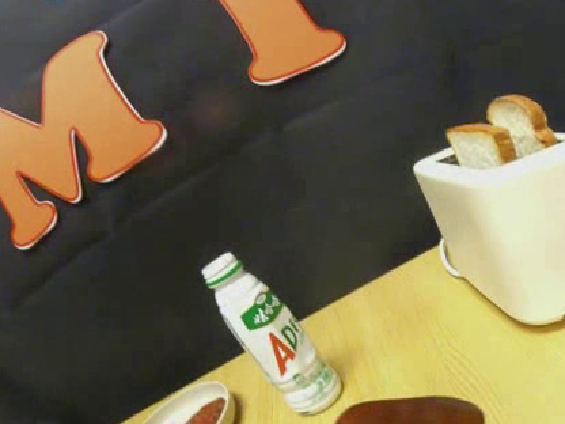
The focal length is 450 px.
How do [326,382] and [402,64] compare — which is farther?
[402,64]

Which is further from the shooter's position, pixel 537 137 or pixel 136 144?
pixel 136 144

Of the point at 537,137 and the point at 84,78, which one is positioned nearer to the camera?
the point at 537,137

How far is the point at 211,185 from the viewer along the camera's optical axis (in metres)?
0.721

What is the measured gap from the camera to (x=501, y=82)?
0.656 metres

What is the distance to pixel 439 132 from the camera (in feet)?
2.256

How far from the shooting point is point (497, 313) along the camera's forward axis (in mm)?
395

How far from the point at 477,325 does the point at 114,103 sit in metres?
0.671

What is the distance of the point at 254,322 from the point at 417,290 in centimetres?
26.0

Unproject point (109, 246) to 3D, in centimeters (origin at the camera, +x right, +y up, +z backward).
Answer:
(-30.9, -5.1, -74.2)

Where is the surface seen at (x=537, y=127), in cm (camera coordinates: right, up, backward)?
(19.7, 9.2, -31.1)

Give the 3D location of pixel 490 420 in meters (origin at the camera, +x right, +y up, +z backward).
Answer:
(0.152, -0.169, -0.260)

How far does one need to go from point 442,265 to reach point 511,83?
38.8 cm

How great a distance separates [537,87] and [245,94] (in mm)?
484

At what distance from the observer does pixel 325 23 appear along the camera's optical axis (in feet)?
2.202

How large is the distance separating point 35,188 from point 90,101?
0.200m

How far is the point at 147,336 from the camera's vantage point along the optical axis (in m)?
0.771

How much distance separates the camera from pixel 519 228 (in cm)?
29.5

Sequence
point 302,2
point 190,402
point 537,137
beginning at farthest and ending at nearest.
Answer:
point 302,2
point 190,402
point 537,137

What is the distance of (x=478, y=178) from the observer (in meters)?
0.307

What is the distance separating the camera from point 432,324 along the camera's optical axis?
0.447 metres

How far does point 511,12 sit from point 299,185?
0.515m

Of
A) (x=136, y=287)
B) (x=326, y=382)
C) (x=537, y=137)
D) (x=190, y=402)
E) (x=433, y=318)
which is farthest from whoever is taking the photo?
(x=136, y=287)
